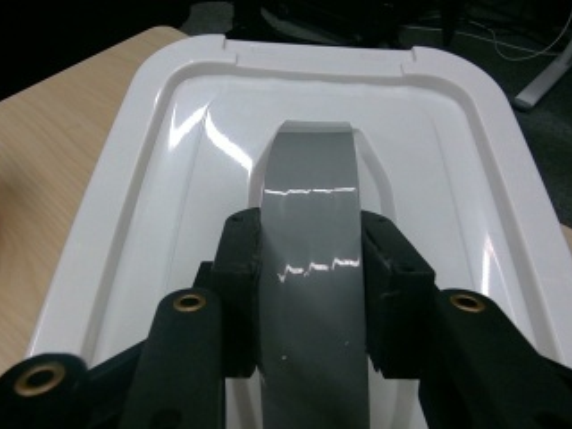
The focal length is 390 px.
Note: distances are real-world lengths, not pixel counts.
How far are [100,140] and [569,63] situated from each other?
188.4cm

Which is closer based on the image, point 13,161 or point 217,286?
point 217,286

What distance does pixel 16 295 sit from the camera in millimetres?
305

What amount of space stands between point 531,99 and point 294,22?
1.072m

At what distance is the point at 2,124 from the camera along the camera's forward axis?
0.431m

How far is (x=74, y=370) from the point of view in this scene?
5.9 centimetres

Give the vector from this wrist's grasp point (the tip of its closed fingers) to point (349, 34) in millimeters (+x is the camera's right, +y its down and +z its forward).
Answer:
(275, -804, 1613)

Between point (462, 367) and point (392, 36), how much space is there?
6.332 feet

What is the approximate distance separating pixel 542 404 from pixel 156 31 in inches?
25.01

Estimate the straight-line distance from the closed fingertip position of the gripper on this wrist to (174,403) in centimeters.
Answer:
6.8

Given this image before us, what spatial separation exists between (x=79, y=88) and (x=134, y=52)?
98 mm

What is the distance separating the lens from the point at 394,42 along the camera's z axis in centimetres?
176.5

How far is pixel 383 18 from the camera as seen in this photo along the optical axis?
64.54 inches

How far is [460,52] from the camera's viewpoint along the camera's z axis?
171.9 centimetres

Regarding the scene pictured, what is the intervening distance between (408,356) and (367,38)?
5.975ft

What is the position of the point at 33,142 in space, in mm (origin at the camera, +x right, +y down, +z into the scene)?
(-279, -80, 414)

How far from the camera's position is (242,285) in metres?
0.076

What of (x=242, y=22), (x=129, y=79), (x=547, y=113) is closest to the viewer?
(x=129, y=79)

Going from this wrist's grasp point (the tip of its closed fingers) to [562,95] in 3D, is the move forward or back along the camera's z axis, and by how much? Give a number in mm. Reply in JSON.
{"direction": "forward", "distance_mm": 1428}

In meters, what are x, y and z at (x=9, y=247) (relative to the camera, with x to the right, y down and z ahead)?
(-0.245, 0.029, 0.332)

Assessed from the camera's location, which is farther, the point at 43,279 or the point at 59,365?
the point at 43,279

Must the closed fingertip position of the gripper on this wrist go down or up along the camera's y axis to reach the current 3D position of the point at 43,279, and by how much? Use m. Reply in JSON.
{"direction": "down", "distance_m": 0.046}

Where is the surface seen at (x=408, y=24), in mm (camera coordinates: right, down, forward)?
(580, -905, 1860)

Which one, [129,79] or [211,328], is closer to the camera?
[211,328]

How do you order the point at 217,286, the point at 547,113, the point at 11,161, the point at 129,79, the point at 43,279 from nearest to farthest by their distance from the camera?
the point at 217,286, the point at 43,279, the point at 11,161, the point at 129,79, the point at 547,113

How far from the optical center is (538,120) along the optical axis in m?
1.447

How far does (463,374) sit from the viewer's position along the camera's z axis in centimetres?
5.9
